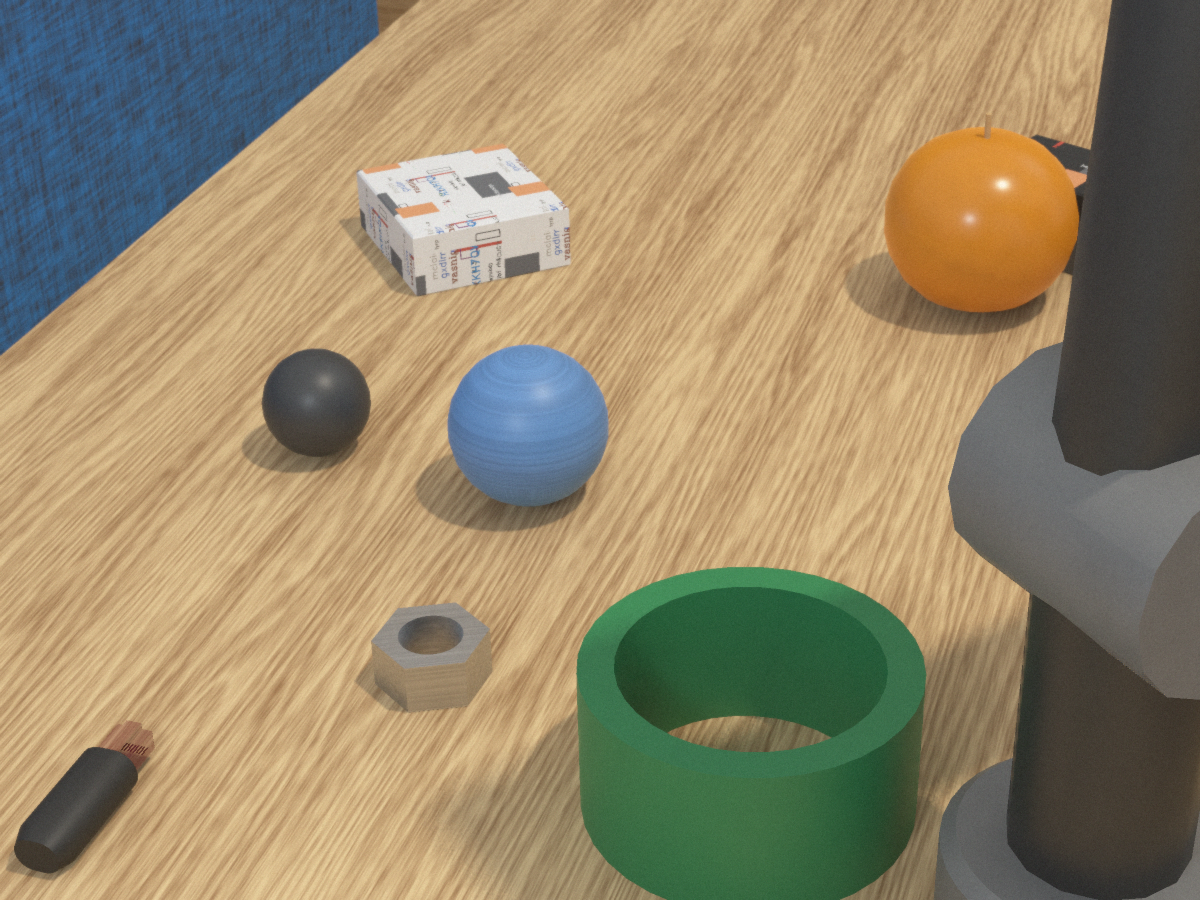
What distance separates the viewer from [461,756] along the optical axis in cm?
62.6

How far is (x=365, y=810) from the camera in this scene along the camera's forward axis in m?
0.606

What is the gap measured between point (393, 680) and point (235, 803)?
6.4 cm

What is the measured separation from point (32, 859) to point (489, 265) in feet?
1.252

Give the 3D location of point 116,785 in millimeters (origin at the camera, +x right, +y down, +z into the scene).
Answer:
(-139, 96, 601)

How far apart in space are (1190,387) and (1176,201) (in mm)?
42

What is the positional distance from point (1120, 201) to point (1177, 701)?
0.125m

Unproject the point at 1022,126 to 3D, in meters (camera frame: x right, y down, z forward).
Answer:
(0.208, -0.159, 1.032)

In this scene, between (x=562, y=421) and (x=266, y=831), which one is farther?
(x=562, y=421)

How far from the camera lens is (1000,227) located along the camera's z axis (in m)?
0.817

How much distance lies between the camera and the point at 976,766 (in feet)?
2.023

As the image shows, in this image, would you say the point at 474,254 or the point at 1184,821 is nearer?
the point at 1184,821

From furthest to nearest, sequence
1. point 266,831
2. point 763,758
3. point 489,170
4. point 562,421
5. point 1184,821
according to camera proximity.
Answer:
1. point 489,170
2. point 562,421
3. point 266,831
4. point 763,758
5. point 1184,821

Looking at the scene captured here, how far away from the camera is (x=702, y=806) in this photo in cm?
54.9

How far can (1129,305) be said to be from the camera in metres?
0.441

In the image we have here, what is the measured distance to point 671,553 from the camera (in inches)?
28.19

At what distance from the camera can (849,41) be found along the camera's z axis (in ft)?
3.736

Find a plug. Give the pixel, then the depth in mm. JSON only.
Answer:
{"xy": [83, 799], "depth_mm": 591}
